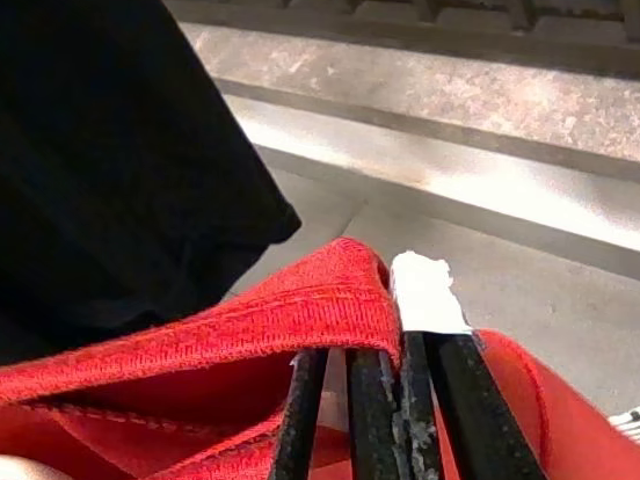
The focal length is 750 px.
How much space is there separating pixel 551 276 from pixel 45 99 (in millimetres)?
739

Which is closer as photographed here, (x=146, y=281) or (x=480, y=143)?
(x=146, y=281)

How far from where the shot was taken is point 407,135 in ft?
3.286

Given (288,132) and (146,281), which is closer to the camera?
(146,281)

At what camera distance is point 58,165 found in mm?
452

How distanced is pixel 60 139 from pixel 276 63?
730 mm

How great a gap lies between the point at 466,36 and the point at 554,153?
18.6cm

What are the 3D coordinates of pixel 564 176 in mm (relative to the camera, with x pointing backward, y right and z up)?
(-871, 282, 72)

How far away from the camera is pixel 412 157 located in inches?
41.55

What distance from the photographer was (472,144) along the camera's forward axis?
92.6cm

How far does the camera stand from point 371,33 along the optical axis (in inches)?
40.24

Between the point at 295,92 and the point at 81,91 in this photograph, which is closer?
the point at 81,91

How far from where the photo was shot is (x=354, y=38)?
3.464ft

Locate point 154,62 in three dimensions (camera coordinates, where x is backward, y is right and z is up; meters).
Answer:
(-0.482, -0.103, 0.112)

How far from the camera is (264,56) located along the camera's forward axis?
1171 millimetres

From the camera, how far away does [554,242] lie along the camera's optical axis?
100.4cm

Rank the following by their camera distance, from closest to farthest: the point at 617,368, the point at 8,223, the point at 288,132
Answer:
the point at 8,223 < the point at 617,368 < the point at 288,132

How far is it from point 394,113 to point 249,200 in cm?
45.8

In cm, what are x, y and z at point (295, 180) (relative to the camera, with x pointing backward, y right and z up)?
(-139.0, -4.4, 10.9)

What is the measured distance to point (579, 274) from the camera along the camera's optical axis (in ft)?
3.200

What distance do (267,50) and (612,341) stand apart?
0.658m

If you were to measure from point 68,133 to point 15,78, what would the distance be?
4.4cm

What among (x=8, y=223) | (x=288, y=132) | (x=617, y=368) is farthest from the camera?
(x=288, y=132)
